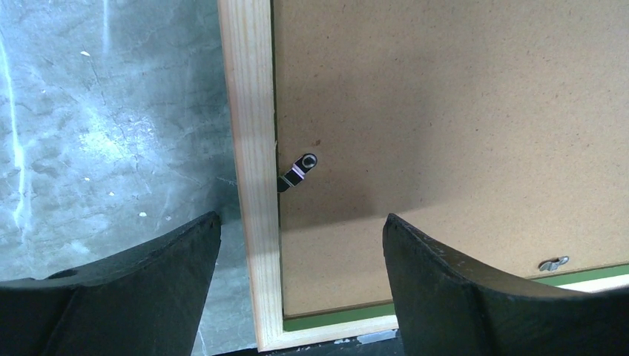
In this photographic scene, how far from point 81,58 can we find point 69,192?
0.057m

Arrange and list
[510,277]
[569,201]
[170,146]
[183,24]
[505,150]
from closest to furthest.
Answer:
1. [510,277]
2. [183,24]
3. [170,146]
4. [505,150]
5. [569,201]

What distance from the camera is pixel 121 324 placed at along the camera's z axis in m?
0.074

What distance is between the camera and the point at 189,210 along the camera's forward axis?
14.7cm

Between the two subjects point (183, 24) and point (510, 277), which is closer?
point (510, 277)

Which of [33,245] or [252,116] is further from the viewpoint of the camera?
[33,245]

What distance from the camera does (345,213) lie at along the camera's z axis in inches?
6.18

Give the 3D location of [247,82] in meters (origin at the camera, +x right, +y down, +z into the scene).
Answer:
(-0.023, -0.034, 0.112)

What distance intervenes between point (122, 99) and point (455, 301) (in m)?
0.126

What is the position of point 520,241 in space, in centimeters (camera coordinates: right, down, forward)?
(12.6, 3.7, 19.3)

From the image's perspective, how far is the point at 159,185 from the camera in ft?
0.453

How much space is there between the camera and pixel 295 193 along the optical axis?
0.479ft

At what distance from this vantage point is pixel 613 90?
0.487 feet

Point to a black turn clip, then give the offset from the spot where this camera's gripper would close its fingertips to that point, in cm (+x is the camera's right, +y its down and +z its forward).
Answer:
(297,169), offset (-0.1, -2.2, -1.0)

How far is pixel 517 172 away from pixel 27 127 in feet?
0.707

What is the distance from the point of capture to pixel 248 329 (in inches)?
7.89

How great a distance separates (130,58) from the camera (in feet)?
0.364

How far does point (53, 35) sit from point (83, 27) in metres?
0.010
